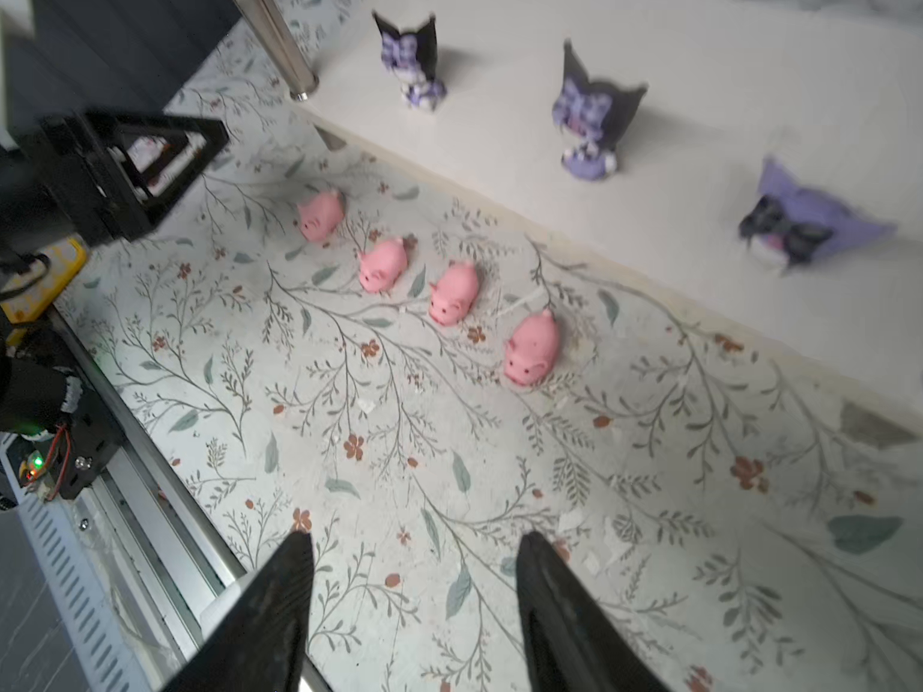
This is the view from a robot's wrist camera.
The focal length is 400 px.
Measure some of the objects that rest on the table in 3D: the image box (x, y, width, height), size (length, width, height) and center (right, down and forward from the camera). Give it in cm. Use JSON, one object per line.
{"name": "pink pig figurine", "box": [505, 308, 55, 78], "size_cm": [4.8, 3.0, 2.6], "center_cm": [5.0, 0.2, 28.7]}
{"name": "pink pig figurine", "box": [429, 261, 50, 65], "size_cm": [4.5, 3.0, 2.6], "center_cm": [-0.4, -3.6, 31.2]}
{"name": "pink pig figurine", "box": [358, 237, 50, 56], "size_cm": [4.4, 2.9, 2.6], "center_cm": [-6.3, -6.1, 33.3]}
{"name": "pink pig figurine", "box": [298, 189, 46, 54], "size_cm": [4.6, 2.8, 2.5], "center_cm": [-12.7, -11.3, 36.5]}

